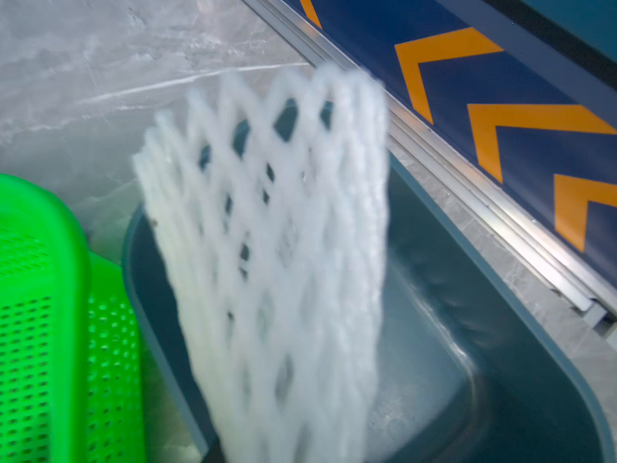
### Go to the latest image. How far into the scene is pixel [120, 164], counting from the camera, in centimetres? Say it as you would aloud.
Twenty-two centimetres

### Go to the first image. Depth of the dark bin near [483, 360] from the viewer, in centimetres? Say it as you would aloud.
Eighteen centimetres

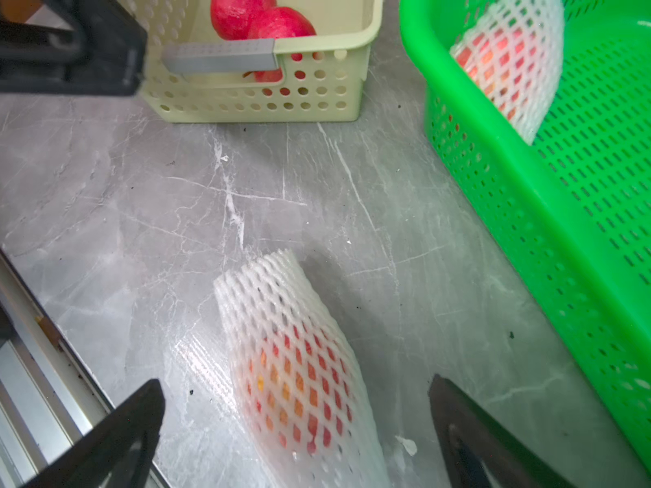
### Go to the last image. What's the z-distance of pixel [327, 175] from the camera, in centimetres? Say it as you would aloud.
Twenty-three centimetres

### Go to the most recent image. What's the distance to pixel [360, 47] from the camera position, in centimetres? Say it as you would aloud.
Seventeen centimetres

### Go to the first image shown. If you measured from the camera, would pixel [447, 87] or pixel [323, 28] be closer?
Pixel [447, 87]

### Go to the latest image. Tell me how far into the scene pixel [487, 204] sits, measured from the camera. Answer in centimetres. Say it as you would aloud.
Eighteen centimetres

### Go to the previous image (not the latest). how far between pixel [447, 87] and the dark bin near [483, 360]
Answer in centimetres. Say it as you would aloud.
Twenty centimetres

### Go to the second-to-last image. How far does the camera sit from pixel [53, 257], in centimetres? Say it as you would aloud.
Eleven centimetres

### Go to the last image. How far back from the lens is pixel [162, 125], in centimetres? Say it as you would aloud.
Twenty-six centimetres

